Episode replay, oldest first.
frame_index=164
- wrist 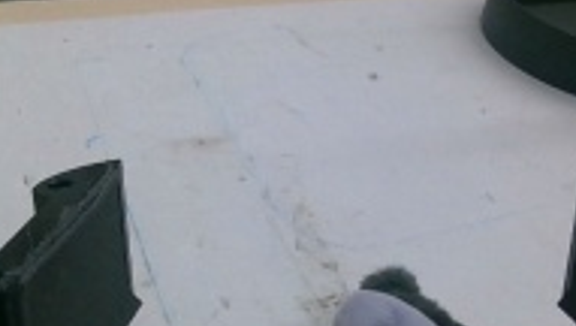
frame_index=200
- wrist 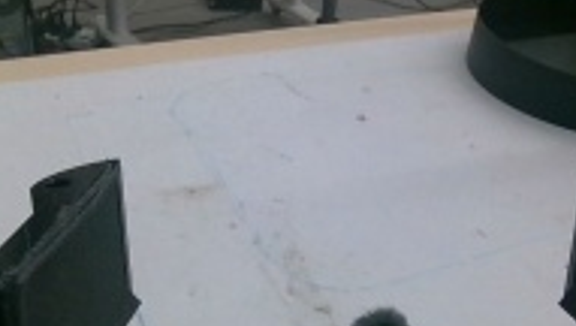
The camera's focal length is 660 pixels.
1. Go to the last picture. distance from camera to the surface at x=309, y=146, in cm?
About 32.2 cm.
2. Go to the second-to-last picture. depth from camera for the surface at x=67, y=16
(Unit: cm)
About 38.0 cm.
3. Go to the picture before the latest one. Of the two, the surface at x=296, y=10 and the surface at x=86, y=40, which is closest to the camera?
The surface at x=86, y=40.
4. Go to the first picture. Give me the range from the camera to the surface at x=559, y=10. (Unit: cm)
About 44.5 cm.
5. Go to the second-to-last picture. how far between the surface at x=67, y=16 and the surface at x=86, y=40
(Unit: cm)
About 4.7 cm.
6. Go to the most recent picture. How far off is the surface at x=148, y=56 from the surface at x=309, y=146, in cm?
About 14.1 cm.
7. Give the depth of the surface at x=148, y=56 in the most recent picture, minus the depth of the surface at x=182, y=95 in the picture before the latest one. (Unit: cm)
9.4 cm.
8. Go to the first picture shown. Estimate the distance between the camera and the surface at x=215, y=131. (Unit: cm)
About 29.2 cm.
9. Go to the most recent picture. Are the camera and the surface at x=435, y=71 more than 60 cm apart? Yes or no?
No.
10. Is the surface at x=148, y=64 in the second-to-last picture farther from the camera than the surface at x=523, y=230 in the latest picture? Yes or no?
Yes.
